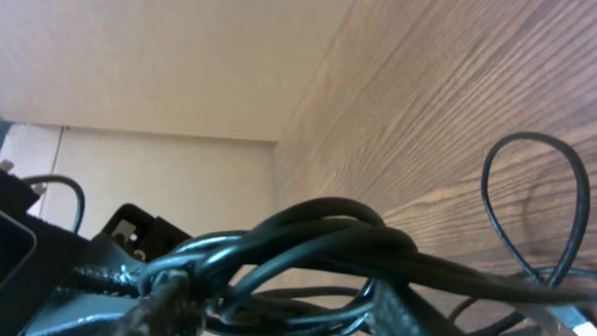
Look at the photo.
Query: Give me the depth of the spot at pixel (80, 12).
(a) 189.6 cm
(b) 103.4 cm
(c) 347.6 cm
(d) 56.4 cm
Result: d
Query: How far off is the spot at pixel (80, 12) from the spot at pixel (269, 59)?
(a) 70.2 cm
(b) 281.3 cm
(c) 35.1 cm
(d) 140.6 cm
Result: c
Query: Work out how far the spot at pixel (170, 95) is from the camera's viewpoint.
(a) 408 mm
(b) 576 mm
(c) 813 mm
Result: c
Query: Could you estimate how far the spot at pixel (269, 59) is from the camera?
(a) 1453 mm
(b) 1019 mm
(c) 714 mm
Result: c
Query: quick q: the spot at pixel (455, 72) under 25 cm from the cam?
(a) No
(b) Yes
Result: a
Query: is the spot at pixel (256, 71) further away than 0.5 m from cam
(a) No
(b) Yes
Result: b
